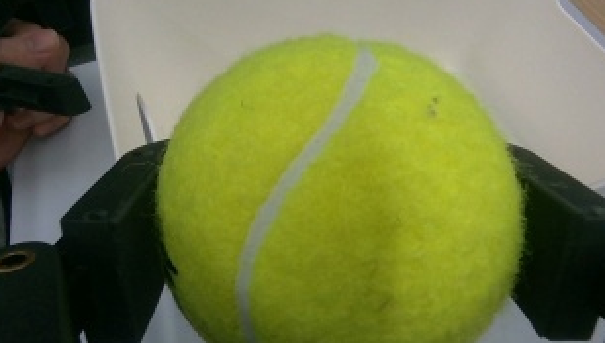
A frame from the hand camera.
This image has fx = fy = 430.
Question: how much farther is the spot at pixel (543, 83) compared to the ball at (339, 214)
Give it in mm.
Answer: 223 millimetres

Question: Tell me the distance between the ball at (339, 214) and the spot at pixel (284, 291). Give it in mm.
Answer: 14 millimetres

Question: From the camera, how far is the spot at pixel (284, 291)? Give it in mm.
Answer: 62 millimetres

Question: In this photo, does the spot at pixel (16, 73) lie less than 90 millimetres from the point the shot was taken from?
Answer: no

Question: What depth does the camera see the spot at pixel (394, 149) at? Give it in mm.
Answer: 63 millimetres

